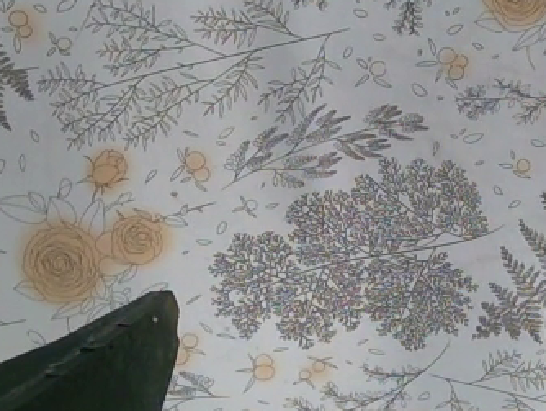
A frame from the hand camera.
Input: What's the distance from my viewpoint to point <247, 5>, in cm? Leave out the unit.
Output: 33.0
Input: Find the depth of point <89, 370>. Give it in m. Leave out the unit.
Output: 0.105
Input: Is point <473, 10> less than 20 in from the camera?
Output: yep
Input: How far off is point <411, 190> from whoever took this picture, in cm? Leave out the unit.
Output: 33.8
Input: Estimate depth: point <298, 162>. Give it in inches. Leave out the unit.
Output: 13.4
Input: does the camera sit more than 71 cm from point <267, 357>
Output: nope
